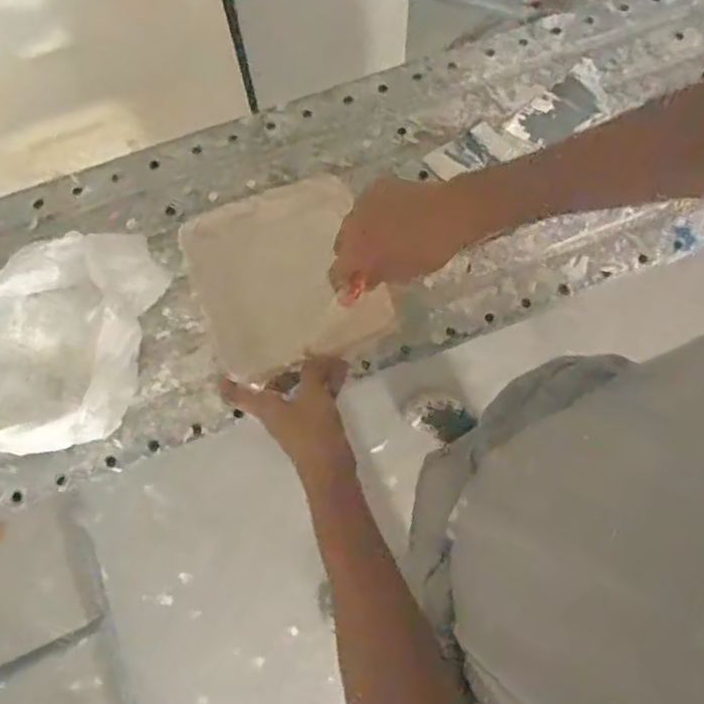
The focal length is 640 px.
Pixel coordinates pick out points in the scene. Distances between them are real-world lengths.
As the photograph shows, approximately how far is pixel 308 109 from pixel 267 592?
1.117 metres

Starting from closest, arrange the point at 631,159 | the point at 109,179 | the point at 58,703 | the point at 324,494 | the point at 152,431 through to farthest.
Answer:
the point at 631,159 < the point at 324,494 < the point at 152,431 < the point at 109,179 < the point at 58,703

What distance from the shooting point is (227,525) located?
152.8 centimetres

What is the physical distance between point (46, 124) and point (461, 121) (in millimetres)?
656

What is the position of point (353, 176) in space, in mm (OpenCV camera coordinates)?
(2, -228, 824)

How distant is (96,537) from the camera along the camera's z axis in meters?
1.408

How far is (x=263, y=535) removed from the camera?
5.105 ft

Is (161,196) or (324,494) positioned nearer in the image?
(324,494)

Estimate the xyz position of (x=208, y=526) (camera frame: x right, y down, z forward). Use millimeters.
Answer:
(-333, 404, 1515)

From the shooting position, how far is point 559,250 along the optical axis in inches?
31.34

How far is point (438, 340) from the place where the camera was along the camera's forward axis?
2.493 feet

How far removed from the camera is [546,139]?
0.811m

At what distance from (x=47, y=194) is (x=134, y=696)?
105.8 centimetres

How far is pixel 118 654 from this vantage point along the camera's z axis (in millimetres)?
1351

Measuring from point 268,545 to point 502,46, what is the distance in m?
1.185

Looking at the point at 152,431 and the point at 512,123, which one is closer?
the point at 152,431

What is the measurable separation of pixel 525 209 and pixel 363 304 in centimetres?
26.8

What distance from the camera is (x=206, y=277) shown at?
2.307 feet

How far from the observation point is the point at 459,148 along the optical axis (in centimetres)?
81.4

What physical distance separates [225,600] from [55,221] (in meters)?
0.999

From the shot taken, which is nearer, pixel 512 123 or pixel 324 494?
pixel 324 494

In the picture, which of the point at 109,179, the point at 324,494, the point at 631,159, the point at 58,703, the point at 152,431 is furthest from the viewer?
the point at 58,703

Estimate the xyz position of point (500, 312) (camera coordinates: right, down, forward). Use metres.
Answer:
(0.178, -0.048, 0.770)
